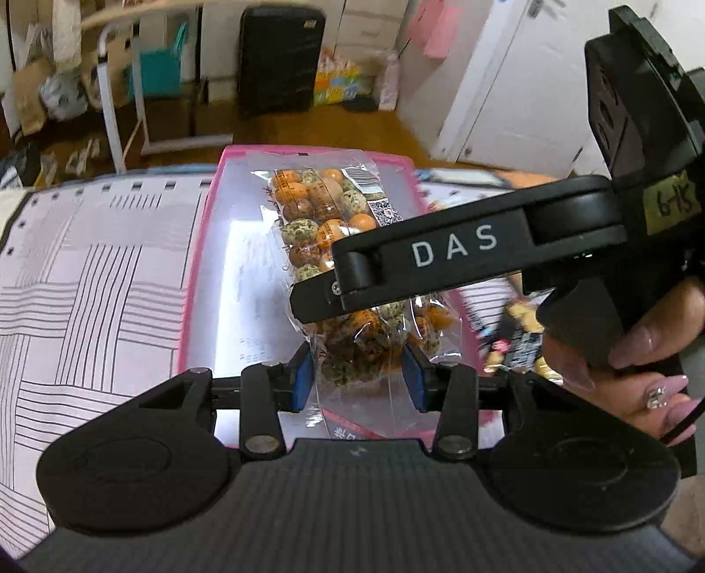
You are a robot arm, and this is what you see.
I'd like the distance from the camera to the spot at pixel (413, 66). I need it in mm. Roughly is fine.

1401 mm

I'm trying to figure out if the wooden floor seen at (335, 128) or the white door seen at (502, 84) is closer to the camera. Which?

the white door

From this vantage point, how far off is the striped bedspread seen at (88, 282), in mm? Roughly is fine.

281 mm

Where along the depth axis is the black suitcase seen at (280, 57), counting from the camera, in mm? Roughly is fine.

1171 mm

How far is the spot at pixel (204, 42) beyond the spot at pixel (406, 231) as seen from the camera, in mm? Roughly is fine.

1011 mm

What's the extra depth of the spot at pixel (599, 158) beyond the spot at pixel (347, 445), in mm? Roughly is fine.

1349 mm

